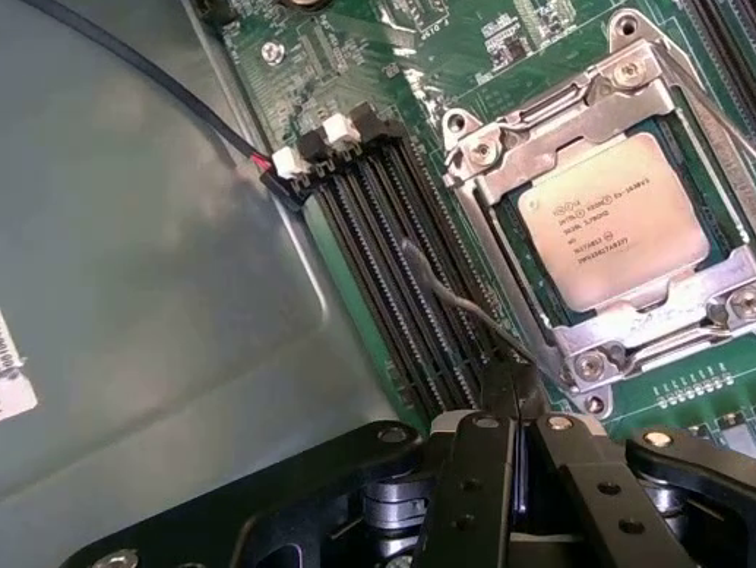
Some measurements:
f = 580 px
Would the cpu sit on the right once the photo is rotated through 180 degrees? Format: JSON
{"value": "no"}
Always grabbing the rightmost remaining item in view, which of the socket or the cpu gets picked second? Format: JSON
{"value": "the socket"}
